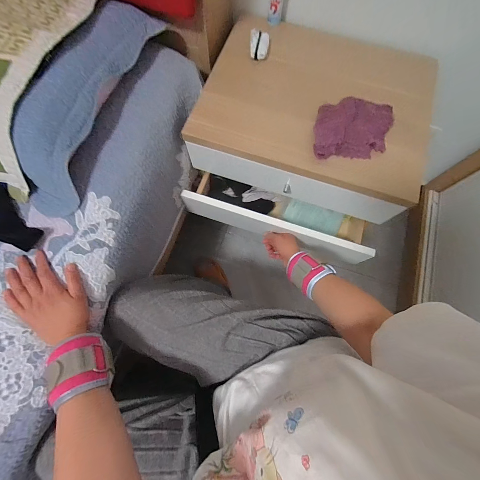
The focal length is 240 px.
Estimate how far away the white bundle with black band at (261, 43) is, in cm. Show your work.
Opposite edges: (259, 30), (257, 61)
Physical span ≈ 7.2 cm
Span in the image = sqrt((259 - 257)^2 + (61 - 30)^2) = 31 px
Depth = focal length * physical span / span in the image = 240 * 7.2 / 31 = 55.7 cm
